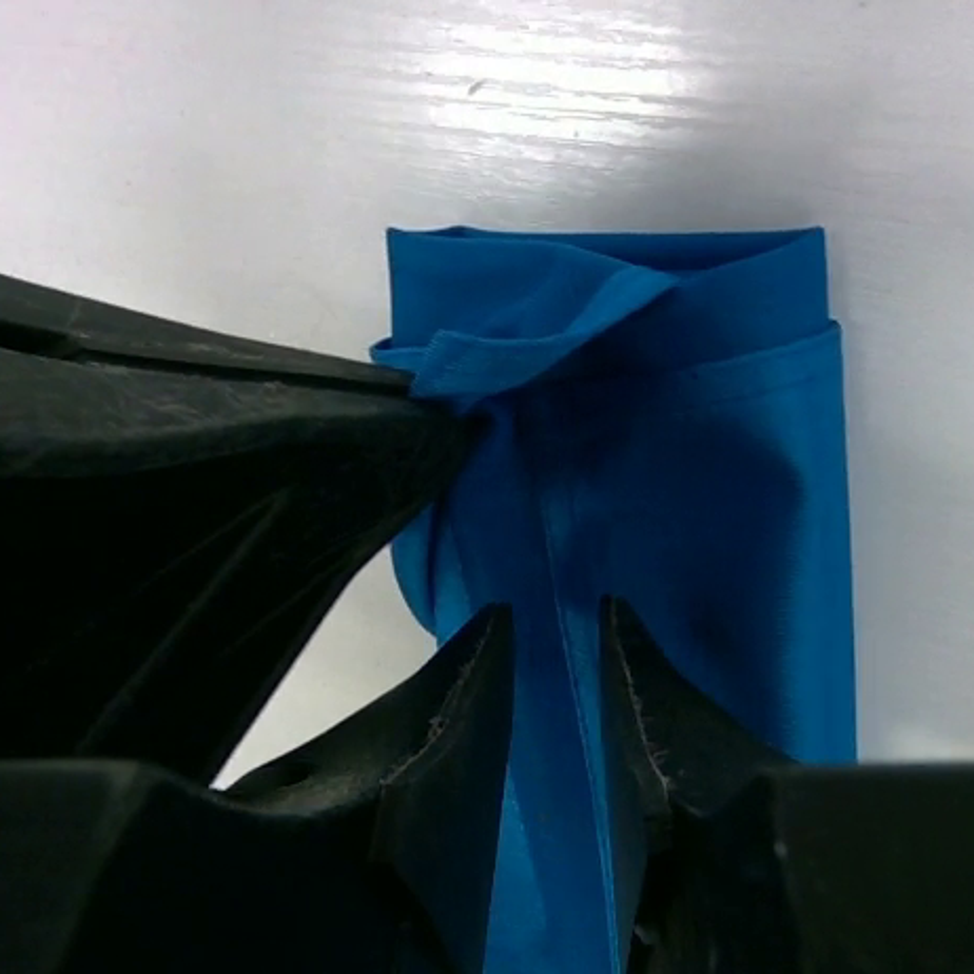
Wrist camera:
Q1. Is the blue napkin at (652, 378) at a distance of less than 2 cm from the tips of the gripper fingers?
A1. no

